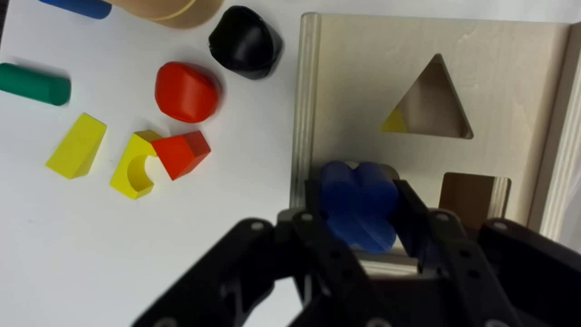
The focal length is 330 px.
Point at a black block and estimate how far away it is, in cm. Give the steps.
Location: (245, 43)
Edges: (217, 25), (277, 63)
Size in the image = sqrt((277 - 217)**2 + (63 - 25)**2) = 71 px
Actual size ~ 5.6 cm
Distance = focal length * actual size / size in the image = 330 * 5.6 / 71 = 26.0 cm
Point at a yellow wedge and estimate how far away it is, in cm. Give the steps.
Location: (77, 145)
Edges: (62, 176), (97, 120)
Size in the image = sqrt((97 - 62)**2 + (176 - 120)**2) = 66 px
Actual size ~ 6.5 cm
Distance = focal length * actual size / size in the image = 330 * 6.5 / 66 = 32.5 cm
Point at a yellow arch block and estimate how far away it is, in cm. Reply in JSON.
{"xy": [132, 168], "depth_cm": 32.7}
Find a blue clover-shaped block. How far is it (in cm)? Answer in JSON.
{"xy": [358, 218], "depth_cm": 15.3}
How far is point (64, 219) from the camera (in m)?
0.378
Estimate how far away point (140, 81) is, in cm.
33.2
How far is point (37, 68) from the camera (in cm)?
34.4
